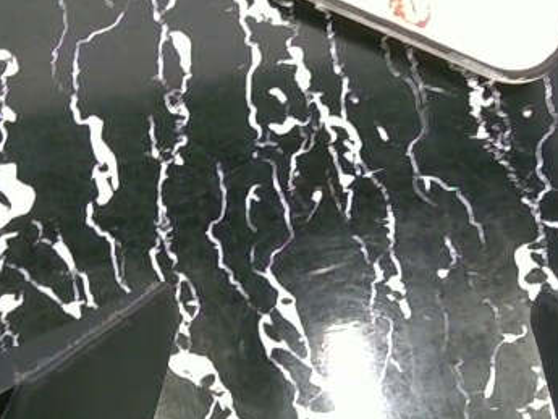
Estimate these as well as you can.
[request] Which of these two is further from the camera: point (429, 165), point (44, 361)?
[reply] That's point (429, 165).
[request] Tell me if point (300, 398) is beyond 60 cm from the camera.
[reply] no
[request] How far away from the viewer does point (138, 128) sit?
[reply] Maybe 38.5 cm.
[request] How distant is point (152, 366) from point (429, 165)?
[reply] ~29.0 cm
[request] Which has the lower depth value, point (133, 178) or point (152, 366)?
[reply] point (152, 366)
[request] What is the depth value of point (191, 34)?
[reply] It's roughly 40.1 cm from the lens.
